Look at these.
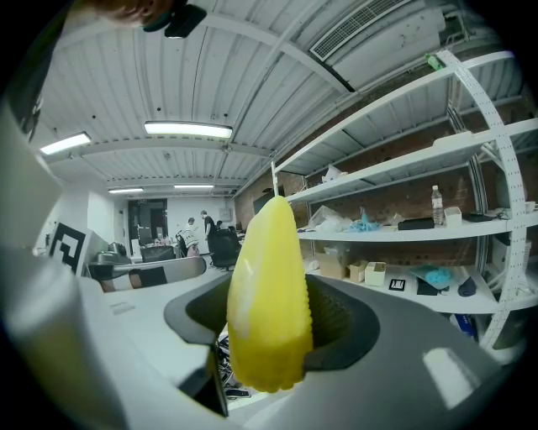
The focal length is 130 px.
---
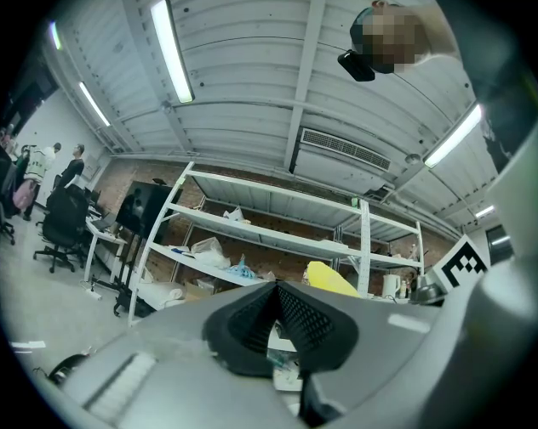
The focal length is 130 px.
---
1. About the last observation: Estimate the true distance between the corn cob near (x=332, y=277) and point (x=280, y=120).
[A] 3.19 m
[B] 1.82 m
B
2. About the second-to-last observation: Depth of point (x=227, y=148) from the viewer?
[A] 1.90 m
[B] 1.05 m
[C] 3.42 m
A
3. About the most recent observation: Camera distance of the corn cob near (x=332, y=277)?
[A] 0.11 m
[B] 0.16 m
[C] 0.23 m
B
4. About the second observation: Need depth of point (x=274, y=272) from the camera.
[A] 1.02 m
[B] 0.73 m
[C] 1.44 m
C
